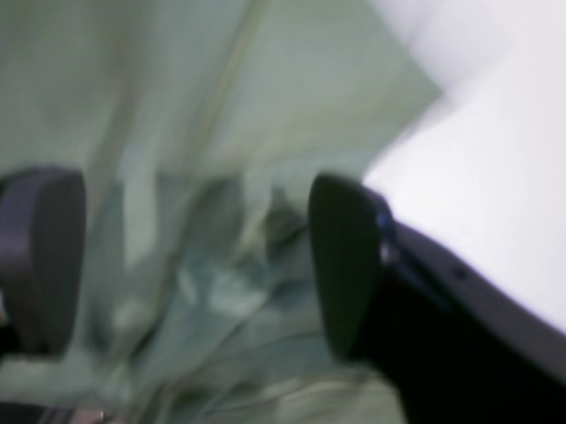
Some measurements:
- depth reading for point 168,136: 20.3 cm
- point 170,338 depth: 22.0 cm
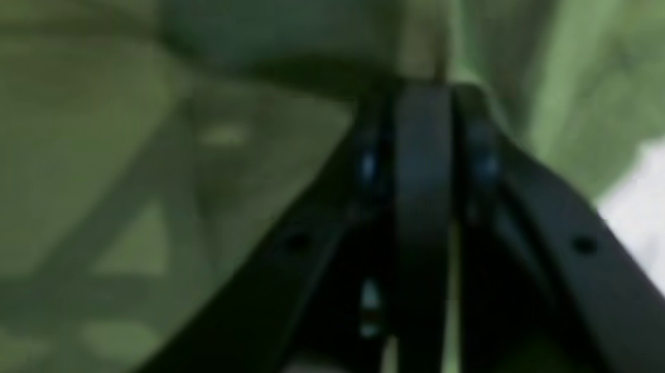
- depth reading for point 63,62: 15.0 cm
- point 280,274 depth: 7.9 cm
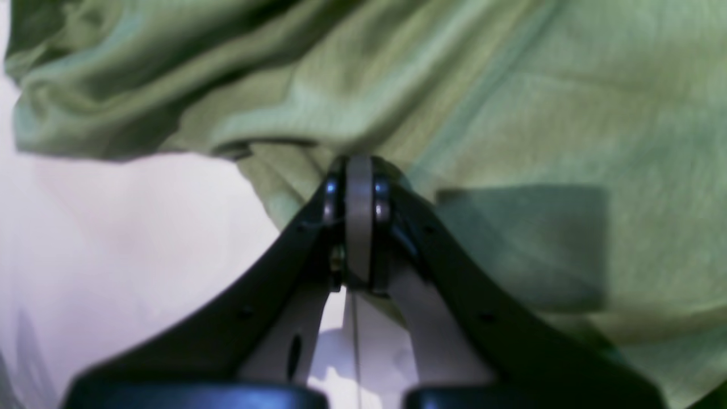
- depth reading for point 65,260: 17.6 cm
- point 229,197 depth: 13.4 cm
